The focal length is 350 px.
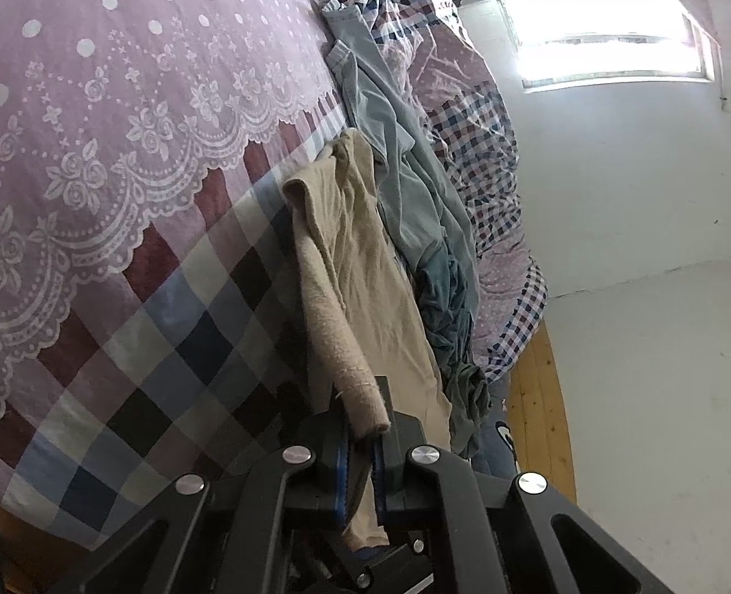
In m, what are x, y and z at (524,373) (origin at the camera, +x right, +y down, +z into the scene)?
(0.757, 0.359, 1.493)

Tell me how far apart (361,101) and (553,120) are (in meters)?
1.186

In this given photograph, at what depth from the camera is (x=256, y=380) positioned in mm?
171

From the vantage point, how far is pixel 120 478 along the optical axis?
11.0 centimetres

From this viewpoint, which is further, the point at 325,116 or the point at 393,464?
the point at 325,116

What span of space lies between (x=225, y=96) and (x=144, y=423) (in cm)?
17.1

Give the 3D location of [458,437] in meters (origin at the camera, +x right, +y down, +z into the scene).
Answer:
(0.189, 0.284, 0.643)

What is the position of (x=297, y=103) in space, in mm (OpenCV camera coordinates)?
(-51, -148, 231)

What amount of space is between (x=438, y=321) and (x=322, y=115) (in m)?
0.366

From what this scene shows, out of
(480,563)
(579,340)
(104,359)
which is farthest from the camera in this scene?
(579,340)

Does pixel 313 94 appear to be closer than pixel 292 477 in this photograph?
No

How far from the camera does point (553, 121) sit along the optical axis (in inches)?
47.25

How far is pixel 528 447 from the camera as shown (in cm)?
122.7

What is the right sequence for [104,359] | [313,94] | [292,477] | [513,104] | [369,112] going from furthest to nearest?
[513,104], [369,112], [313,94], [104,359], [292,477]

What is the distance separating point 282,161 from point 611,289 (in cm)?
209.3

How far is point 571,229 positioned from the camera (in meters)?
1.528

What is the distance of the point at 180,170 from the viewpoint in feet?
0.431

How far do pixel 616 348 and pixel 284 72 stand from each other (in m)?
1.842

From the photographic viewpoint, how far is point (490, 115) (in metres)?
0.898

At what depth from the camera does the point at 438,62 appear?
28.80 inches

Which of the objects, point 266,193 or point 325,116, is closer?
point 266,193

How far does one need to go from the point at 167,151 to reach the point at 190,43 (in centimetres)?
6.8

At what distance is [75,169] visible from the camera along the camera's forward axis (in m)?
0.085
